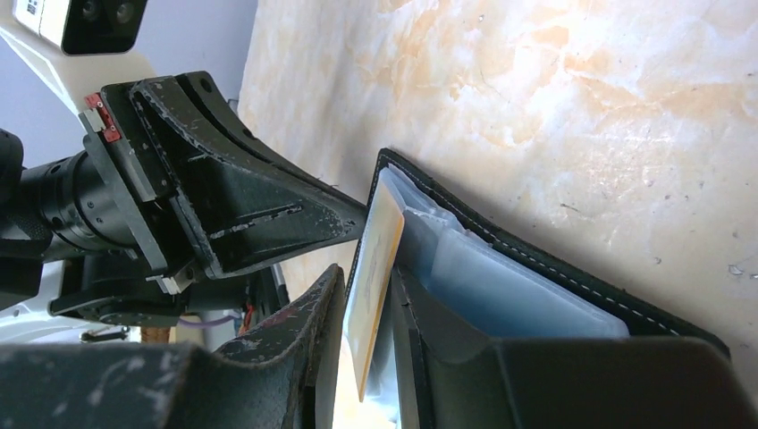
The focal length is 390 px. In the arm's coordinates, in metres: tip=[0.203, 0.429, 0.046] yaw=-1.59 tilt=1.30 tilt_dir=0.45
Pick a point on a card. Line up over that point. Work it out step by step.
Card: pixel (379, 241)
Going straight down, the gripper lands at: (379, 270)
Error right in the picture ≈ -0.005 m
Error up in the picture ≈ 0.012 m
Picture right, in the arm's axes = (cos(yaw), sin(yaw)) = (cos(-1.59), sin(-1.59)) = (-0.019, -1.000)
Picture up, in the arm's axes = (-sin(yaw), cos(yaw)) = (1.000, -0.019)
Move = error right × picture right + error up × picture up = -0.005 × (-0.019, -1.000) + 0.012 × (1.000, -0.019) = (0.012, 0.005) m
New position = tip + move = (0.203, 0.429) + (0.012, 0.005) = (0.215, 0.434) m
Length of the move = √(0.012² + 0.005²) = 0.013 m
Lined up before moving (within 0.02 m)? 0.013 < 0.02, so yes
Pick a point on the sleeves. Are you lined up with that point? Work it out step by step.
Sleeves: pixel (501, 286)
Going straight down, the gripper lands at: (379, 270)
Error right in the picture ≈ 0.051 m
Error up in the picture ≈ -0.006 m
Picture right, in the arm's axes = (cos(yaw), sin(yaw)) = (cos(-1.59), sin(-1.59)) = (-0.019, -1.000)
Picture up, in the arm's axes = (-sin(yaw), cos(yaw)) = (1.000, -0.019)
Move = error right × picture right + error up × picture up = 0.051 × (-0.019, -1.000) + (-0.006) × (1.000, -0.019) = (-0.007, -0.051) m
New position = tip + move = (0.203, 0.429) + (-0.007, -0.051) = (0.196, 0.378) m
Length of the move = √((-0.007)² + (-0.051)²) = 0.051 m
Lined up (within 0.02 m)? 0.051 ≥ 0.02, so no
